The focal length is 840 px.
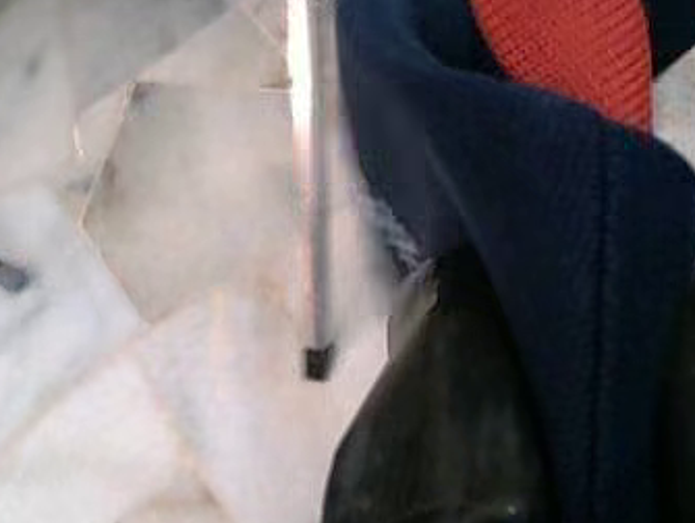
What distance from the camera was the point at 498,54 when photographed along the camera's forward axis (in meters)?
0.08

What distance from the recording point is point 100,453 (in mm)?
815

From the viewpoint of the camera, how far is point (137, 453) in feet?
2.65

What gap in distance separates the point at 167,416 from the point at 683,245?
801mm

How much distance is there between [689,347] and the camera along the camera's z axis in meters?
0.06

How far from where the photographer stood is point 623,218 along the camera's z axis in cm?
5.9

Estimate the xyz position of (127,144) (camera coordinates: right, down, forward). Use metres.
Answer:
(-0.256, -0.136, 1.011)

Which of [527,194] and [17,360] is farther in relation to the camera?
[17,360]

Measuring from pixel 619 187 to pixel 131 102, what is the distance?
1.04 metres

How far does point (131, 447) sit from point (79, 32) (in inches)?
23.11

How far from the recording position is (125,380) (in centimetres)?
85.0

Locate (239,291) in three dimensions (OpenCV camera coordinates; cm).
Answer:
(-11.1, 3.2, 87.8)

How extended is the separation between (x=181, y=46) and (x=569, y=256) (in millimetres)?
1078

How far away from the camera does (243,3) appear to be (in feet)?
3.62

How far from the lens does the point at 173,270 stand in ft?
2.98

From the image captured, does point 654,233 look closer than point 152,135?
Yes
